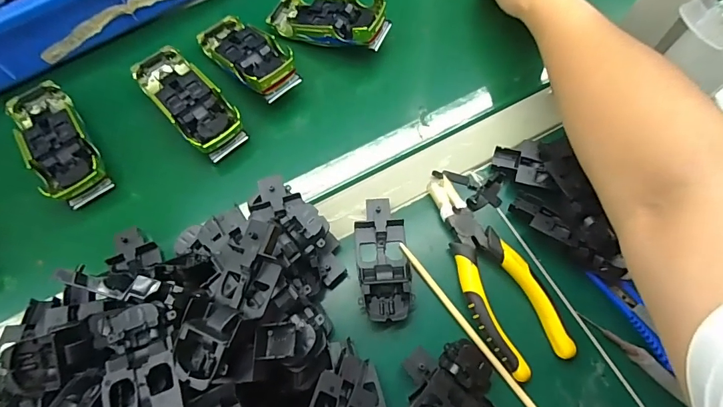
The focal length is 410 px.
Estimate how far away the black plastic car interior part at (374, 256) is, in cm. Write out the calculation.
Edge pixels: (374, 198), (390, 322)
True size across the view: about 10.4 cm
Size in the image = sqrt((390 - 374)^2 + (322 - 198)^2) = 125 px
Depth = focal length * true size / size in the image = 410 * 10.4 / 125 = 34.1 cm
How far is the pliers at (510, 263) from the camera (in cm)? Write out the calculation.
Edge pixels: (427, 187), (530, 370)
True size across the view: about 17.2 cm
Size in the image = sqrt((530 - 427)^2 + (370 - 187)^2) = 210 px
Depth = focal length * true size / size in the image = 410 * 17.2 / 210 = 33.6 cm
